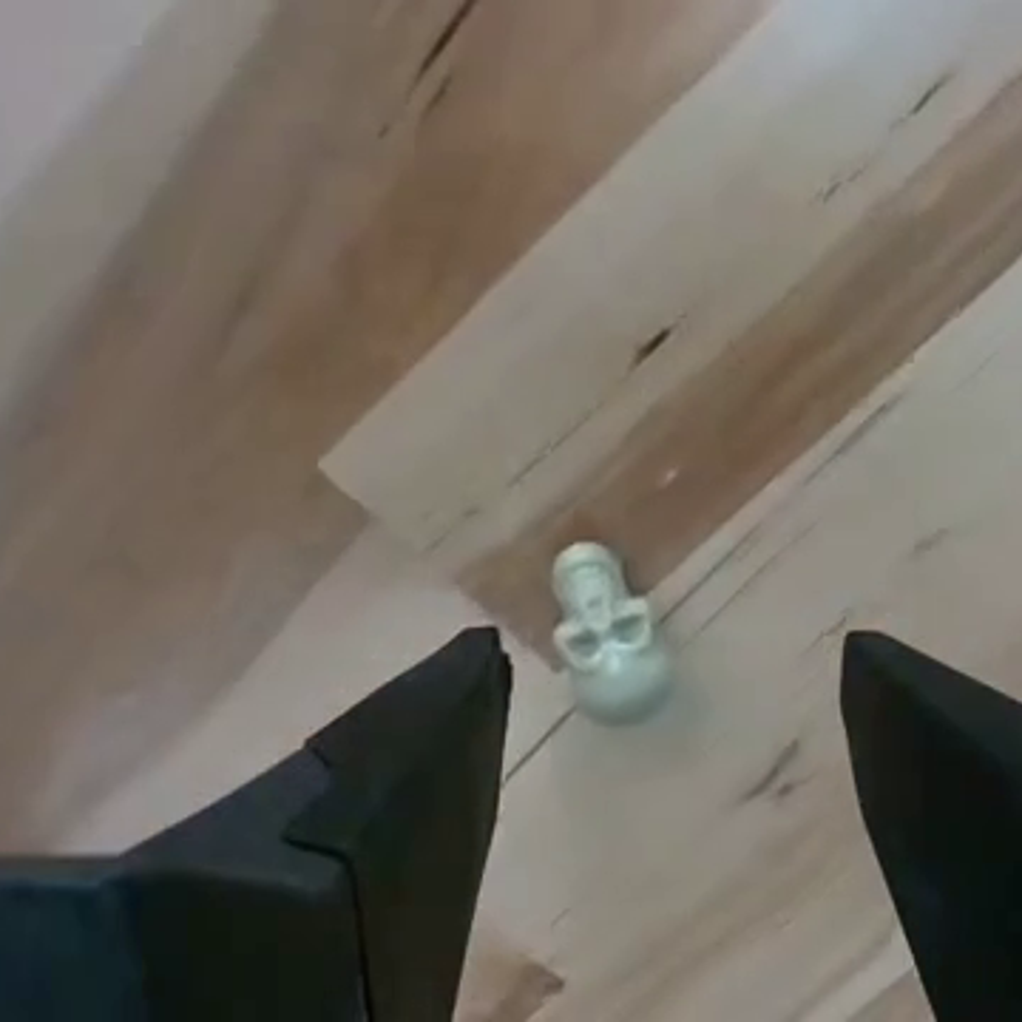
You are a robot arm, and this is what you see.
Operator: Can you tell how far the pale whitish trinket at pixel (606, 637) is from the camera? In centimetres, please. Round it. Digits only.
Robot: 12
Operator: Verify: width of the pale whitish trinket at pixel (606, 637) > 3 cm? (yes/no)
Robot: No.
